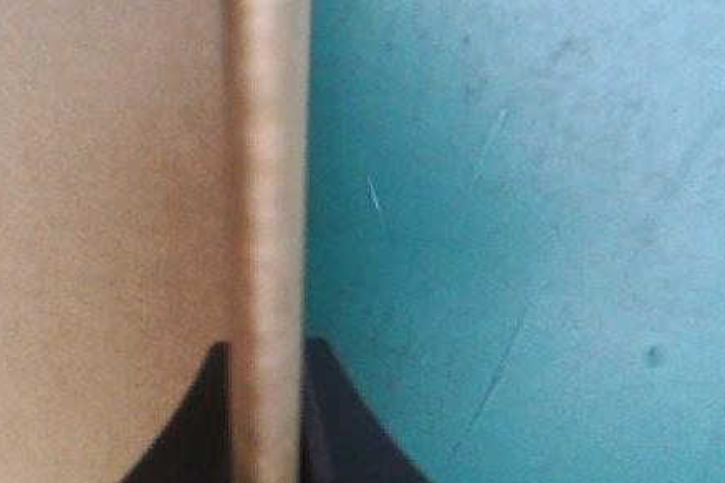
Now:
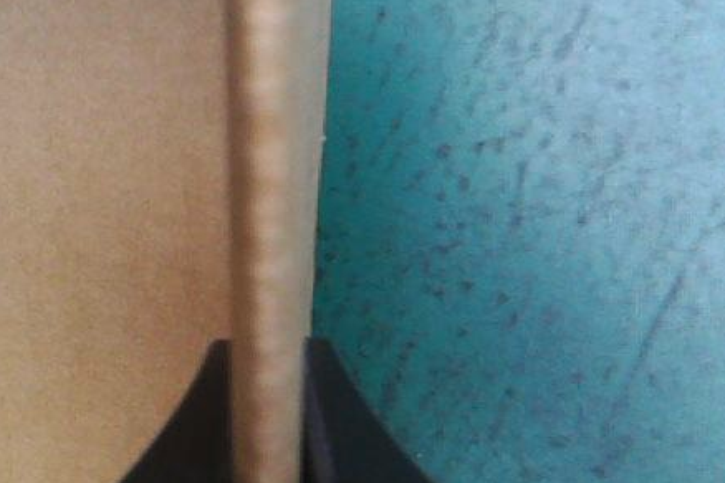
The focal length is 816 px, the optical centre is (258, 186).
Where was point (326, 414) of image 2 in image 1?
on the gripper
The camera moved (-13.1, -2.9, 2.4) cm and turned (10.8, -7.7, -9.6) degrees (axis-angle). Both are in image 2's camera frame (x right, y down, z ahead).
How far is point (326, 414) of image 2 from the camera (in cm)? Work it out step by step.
In image 1: it moves with the camera, so can't triangulate
Depth by eye ≈ 9.5 cm
